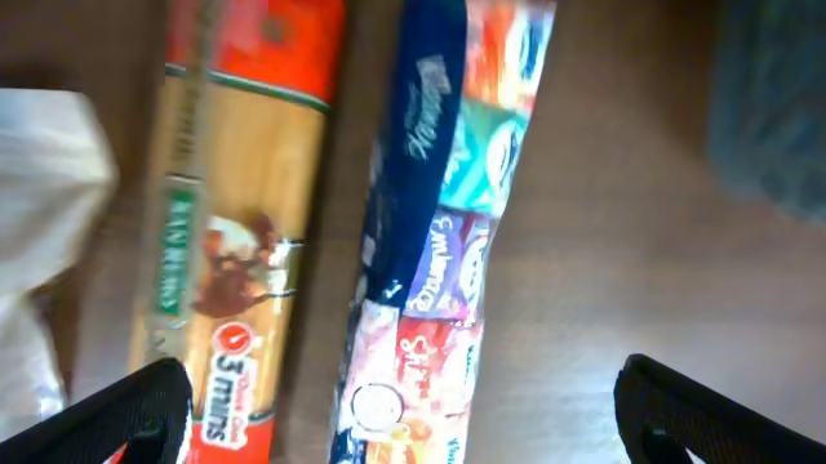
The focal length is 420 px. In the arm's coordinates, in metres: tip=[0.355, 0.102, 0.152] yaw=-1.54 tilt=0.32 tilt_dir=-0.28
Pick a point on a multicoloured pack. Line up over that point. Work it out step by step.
Multicoloured pack: pixel (439, 221)
Going straight down, the gripper lands at: (388, 270)
Offset right in the picture ≈ 0.023 m
Offset up in the picture ≈ 0.024 m
Picture right, in the arm's axes = (cos(yaw), sin(yaw)) = (cos(-1.54), sin(-1.54)) = (0.031, -1.000)
Picture up, in the arm's axes = (-sin(yaw), cos(yaw)) = (1.000, 0.031)
Move = offset right × picture right + offset up × picture up = 0.023 × (0.031, -1.000) + 0.024 × (1.000, 0.031) = (0.025, -0.022) m
Goal = tip + move = (0.355, 0.102) + (0.025, -0.022) = (0.380, 0.080) m
Length of the move = √(0.025² + (-0.022)²) = 0.033 m
Lined up before the move (within 0.02 m)? 0.033 ≥ 0.02, so no
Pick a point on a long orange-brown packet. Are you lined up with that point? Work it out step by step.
Long orange-brown packet: pixel (232, 221)
Going straight down, the gripper lands at: (388, 270)
Offset right in the picture ≈ -0.079 m
Offset up in the picture ≈ 0.021 m
Picture right, in the arm's axes = (cos(yaw), sin(yaw)) = (cos(-1.54), sin(-1.54)) = (0.031, -1.000)
Picture up, in the arm's axes = (-sin(yaw), cos(yaw)) = (1.000, 0.031)
Move = offset right × picture right + offset up × picture up = -0.079 × (0.031, -1.000) + 0.021 × (1.000, 0.031) = (0.019, 0.080) m
Goal = tip + move = (0.355, 0.102) + (0.019, 0.080) = (0.374, 0.182) m
Length of the move = √(0.019² + 0.080²) = 0.082 m
Lined up (within 0.02 m)? 0.082 ≥ 0.02, so no
